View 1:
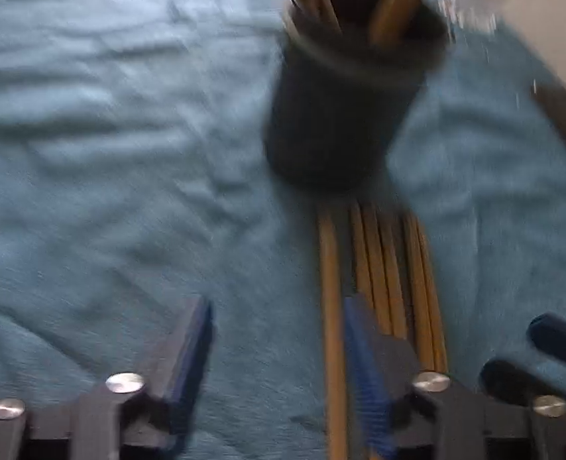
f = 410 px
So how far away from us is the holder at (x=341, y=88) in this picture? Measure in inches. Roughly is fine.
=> approx. 6 inches
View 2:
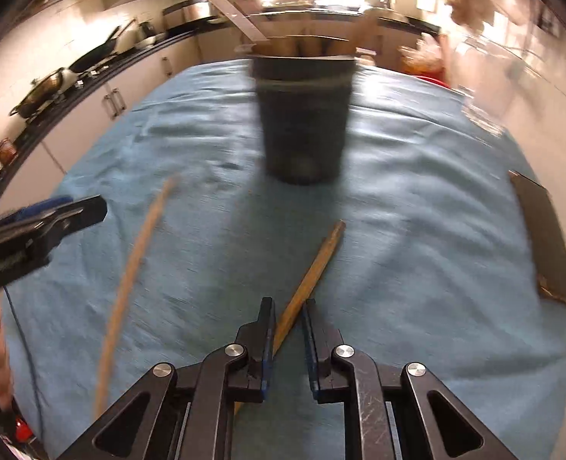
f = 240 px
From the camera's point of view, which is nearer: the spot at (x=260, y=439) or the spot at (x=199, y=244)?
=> the spot at (x=260, y=439)
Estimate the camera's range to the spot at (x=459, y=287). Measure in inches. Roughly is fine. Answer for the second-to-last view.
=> approx. 8 inches
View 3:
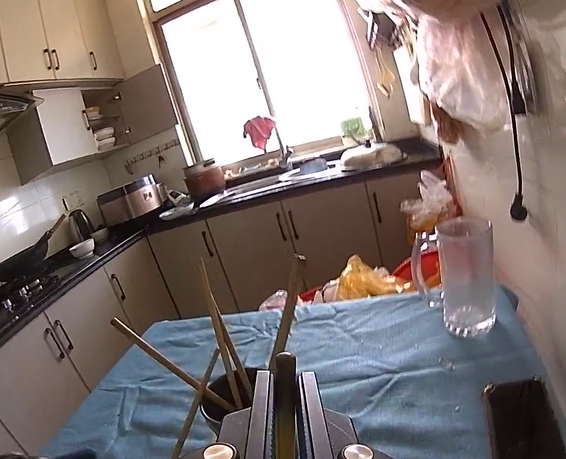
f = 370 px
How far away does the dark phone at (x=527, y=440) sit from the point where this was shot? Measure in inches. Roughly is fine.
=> approx. 10 inches
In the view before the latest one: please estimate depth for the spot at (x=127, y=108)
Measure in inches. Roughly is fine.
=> approx. 34 inches
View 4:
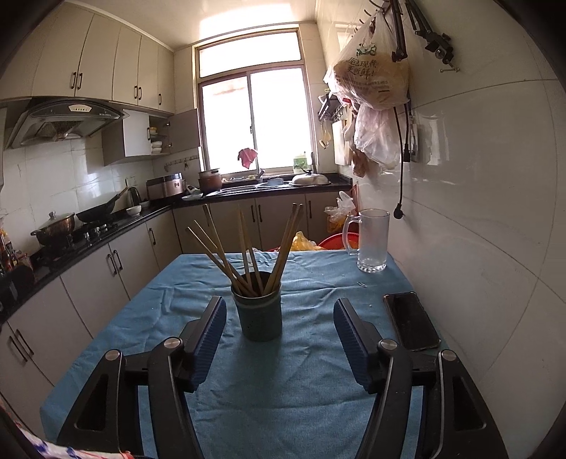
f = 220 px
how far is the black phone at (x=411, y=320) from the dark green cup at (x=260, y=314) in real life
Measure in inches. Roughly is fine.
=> approx. 11 inches
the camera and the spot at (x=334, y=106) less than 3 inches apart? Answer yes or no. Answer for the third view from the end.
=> no
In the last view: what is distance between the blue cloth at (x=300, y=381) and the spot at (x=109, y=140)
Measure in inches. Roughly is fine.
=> approx. 81 inches
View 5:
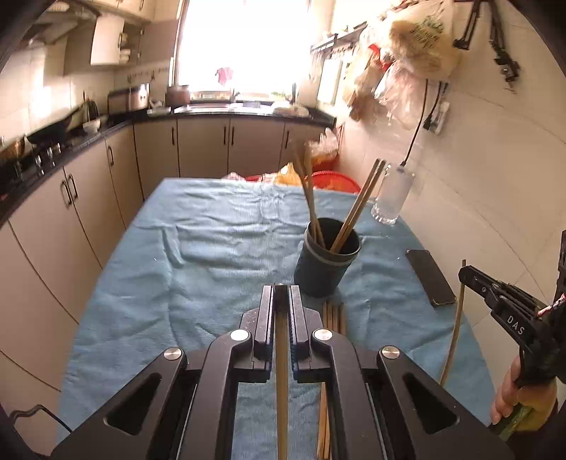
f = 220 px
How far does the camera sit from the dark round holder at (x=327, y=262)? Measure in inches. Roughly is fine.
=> approx. 11 inches
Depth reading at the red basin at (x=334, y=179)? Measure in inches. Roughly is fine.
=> approx. 40 inches
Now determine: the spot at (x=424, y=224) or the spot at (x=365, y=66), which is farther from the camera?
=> the spot at (x=365, y=66)
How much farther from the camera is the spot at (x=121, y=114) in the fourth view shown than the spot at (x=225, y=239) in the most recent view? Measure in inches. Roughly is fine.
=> 24 inches
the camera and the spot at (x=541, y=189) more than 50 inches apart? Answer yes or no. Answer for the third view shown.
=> no
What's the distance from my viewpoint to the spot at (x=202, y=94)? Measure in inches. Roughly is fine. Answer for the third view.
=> approx. 86 inches
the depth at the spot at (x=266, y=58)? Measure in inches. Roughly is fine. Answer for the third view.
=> approx. 80 inches
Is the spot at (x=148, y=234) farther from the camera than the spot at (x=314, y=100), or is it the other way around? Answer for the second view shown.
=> the spot at (x=148, y=234)
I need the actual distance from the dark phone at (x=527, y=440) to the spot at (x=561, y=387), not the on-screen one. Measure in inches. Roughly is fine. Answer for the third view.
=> approx. 14 inches
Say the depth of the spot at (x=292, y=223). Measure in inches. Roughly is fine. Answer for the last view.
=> approx. 19 inches
